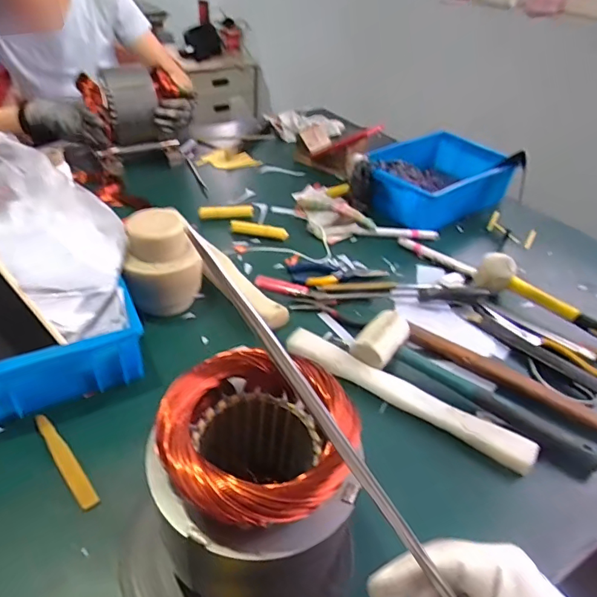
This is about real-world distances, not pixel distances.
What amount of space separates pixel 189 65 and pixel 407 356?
2.500m

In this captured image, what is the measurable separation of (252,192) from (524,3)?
1010 mm

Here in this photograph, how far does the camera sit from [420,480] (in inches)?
20.85

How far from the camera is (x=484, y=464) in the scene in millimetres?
512

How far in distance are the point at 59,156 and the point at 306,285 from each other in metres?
0.397

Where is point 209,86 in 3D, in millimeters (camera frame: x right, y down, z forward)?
(-495, -1174, 2592)

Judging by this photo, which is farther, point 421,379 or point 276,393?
point 421,379

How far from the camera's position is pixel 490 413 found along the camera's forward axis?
546mm

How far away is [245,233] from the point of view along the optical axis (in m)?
0.828

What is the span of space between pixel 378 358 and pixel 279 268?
25.8 cm

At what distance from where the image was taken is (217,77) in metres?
2.573

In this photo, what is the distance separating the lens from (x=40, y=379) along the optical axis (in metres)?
0.482

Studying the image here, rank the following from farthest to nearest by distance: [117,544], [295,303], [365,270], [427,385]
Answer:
[365,270] > [295,303] > [427,385] > [117,544]

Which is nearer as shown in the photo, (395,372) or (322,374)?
(322,374)

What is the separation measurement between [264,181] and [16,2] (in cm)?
69.6

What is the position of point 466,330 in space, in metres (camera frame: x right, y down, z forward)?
(0.241, 0.047, 0.676)

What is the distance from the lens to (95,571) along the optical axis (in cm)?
37.4

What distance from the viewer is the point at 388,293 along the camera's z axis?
71.4 centimetres

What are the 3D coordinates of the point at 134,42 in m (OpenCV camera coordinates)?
(-0.415, -0.646, 1.175)

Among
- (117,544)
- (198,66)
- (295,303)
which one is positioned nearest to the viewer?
(117,544)

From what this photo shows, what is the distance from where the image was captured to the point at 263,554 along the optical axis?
10.86 inches

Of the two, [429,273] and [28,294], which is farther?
[429,273]

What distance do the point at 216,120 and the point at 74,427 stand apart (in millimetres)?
2538
